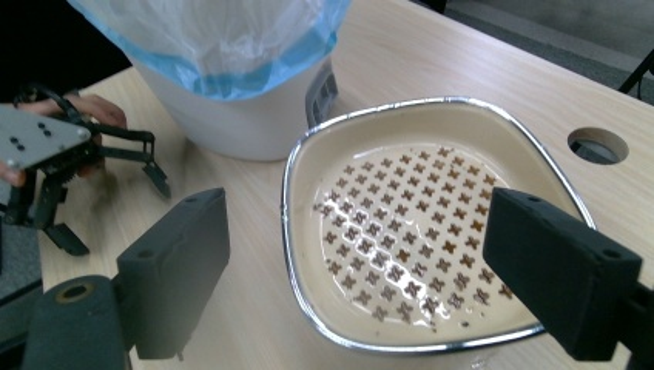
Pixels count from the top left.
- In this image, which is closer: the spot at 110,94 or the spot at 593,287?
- the spot at 593,287
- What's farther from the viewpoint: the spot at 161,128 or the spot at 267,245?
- the spot at 161,128
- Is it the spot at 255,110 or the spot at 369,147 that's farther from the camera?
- the spot at 255,110
